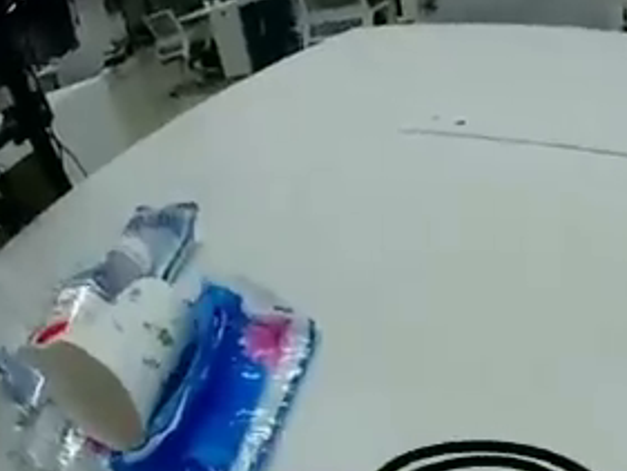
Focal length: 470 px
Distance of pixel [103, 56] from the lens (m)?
4.75 m
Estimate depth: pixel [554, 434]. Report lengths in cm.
17 cm
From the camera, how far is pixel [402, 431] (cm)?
20 cm
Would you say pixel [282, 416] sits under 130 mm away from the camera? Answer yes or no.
no
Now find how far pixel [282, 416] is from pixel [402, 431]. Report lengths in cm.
6 cm
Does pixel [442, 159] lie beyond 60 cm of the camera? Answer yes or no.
no
